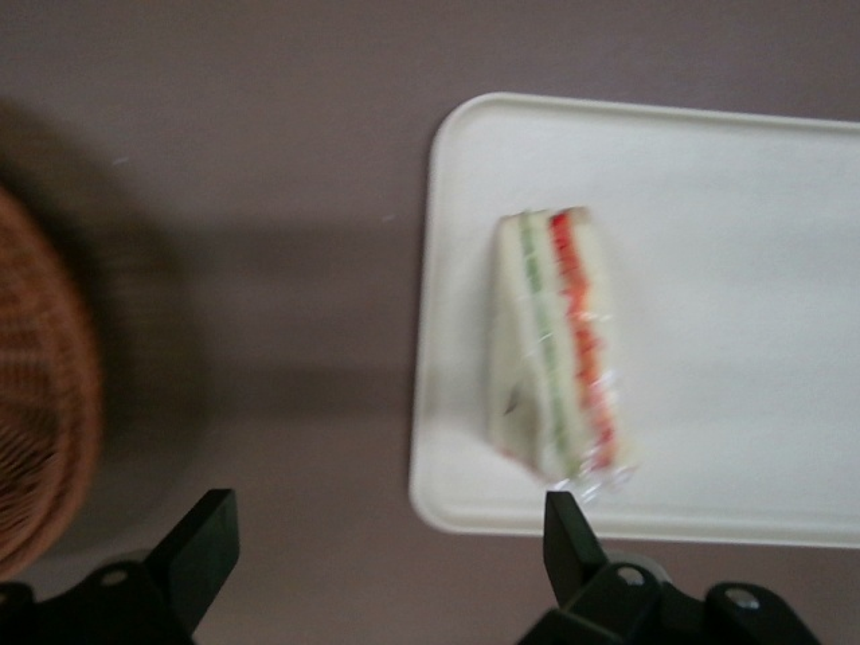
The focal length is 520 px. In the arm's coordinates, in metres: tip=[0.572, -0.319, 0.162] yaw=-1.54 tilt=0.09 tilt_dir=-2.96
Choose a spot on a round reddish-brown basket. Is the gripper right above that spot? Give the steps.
Round reddish-brown basket: at (34, 309)
Going straight down, the gripper lands at: (408, 349)
Gap right in the image ≈ -0.175 m
Gap up in the image ≈ 0.041 m
Image right, in the arm's axes = (cos(yaw), sin(yaw)) = (cos(-1.54), sin(-1.54)) = (0.031, -1.000)
Image up, in the arm's axes = (-sin(yaw), cos(yaw)) = (1.000, 0.031)
Move = gap right × image right + gap up × image up = -0.175 × (0.031, -1.000) + 0.041 × (1.000, 0.031) = (0.036, 0.176) m
Goal = tip + move = (0.572, -0.319) + (0.036, 0.176) = (0.608, -0.143) m
Length of the move = √(0.036² + 0.176²) = 0.180 m
Lined up (within 0.02 m)? 0.180 ≥ 0.02, so no
